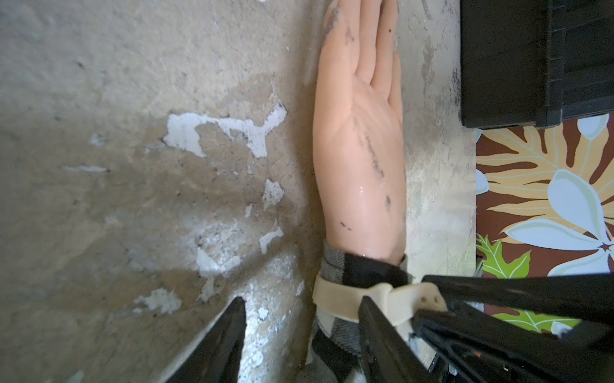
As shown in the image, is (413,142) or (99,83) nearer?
(99,83)

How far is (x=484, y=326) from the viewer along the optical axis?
83mm

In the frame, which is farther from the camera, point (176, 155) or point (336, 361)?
point (336, 361)

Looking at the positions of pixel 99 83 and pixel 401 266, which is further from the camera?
pixel 401 266

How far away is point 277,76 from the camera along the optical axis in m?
0.118

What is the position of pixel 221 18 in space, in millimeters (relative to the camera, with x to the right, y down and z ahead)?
(-37, -72, 97)

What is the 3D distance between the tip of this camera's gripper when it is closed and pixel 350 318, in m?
0.027

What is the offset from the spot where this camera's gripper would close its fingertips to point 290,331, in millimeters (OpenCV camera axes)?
(-9, 30, 34)

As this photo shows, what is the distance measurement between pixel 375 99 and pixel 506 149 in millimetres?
552

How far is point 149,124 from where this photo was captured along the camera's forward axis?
0.264ft

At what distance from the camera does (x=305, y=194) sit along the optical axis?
13.4cm

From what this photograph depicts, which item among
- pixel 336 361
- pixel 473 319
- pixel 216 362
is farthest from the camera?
pixel 336 361

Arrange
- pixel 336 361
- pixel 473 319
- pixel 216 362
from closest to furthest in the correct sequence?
pixel 216 362 < pixel 473 319 < pixel 336 361

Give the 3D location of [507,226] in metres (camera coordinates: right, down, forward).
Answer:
(0.491, 0.086, 0.517)

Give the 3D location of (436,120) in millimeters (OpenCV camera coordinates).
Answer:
(181, -88, 294)

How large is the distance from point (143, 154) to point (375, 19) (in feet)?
0.522

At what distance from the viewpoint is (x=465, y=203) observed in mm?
422

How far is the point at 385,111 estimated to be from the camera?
0.142 meters

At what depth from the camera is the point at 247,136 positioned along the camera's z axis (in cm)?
10.7

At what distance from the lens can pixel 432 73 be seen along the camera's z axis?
280mm

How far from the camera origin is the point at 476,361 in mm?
91

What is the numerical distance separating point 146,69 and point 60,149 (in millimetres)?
37

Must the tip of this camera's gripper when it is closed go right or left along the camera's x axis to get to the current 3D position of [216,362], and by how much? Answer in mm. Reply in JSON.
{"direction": "left", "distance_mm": 26}

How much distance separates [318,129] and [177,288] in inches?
3.71

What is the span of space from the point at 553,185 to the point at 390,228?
0.580 m

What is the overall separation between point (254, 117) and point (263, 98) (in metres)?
0.011

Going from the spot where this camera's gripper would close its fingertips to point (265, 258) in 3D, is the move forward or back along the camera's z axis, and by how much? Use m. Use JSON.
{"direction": "forward", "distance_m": 0.021}
